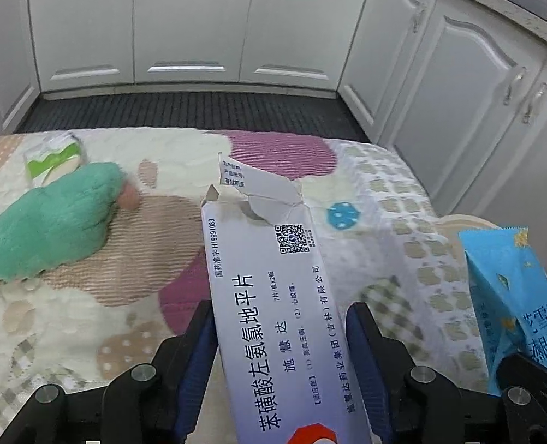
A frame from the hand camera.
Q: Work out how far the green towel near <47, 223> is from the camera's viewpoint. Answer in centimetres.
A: 17.9
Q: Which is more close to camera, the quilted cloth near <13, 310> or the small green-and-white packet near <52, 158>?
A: quilted cloth
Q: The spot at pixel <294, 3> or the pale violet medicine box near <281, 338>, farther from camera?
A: spot at pixel <294, 3>
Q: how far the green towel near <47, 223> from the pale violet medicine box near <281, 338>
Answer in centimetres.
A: 16.7
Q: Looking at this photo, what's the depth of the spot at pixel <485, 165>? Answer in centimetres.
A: 70.4
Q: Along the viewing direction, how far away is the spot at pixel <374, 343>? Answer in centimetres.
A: 9.2
